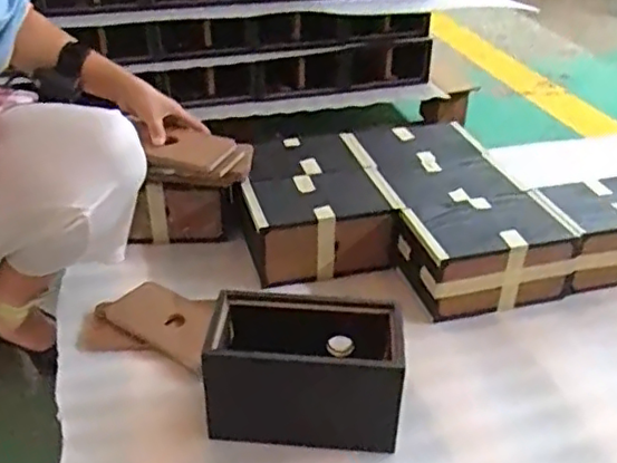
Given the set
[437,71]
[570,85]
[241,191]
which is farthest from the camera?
[570,85]

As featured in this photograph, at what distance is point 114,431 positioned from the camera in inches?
30.77

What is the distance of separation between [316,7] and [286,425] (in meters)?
1.021

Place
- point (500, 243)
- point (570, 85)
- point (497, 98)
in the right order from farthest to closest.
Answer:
1. point (570, 85)
2. point (497, 98)
3. point (500, 243)

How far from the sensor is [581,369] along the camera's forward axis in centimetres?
87.8

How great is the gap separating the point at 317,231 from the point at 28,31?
1.740 feet

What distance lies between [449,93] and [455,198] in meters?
0.721

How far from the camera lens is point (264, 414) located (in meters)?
0.757

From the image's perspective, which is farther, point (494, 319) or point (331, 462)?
point (494, 319)

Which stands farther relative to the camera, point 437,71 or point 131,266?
point 437,71

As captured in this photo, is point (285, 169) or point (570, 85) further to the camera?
point (570, 85)

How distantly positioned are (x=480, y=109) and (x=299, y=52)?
679mm

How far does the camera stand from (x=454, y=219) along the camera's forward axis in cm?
99.5

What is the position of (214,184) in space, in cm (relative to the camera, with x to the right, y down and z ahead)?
(-14.3, -7.2, 103.3)

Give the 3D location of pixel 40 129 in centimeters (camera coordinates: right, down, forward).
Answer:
(-34.4, -13.0, 86.5)

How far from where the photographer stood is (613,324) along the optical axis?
0.962m

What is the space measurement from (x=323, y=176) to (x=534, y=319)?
0.389 m

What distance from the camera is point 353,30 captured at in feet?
5.183

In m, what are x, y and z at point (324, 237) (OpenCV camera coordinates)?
(0.023, 0.008, 0.996)

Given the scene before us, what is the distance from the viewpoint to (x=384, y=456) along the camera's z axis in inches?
29.90

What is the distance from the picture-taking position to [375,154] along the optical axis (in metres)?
1.218

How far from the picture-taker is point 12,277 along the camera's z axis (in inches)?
39.79

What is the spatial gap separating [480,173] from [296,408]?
0.559m
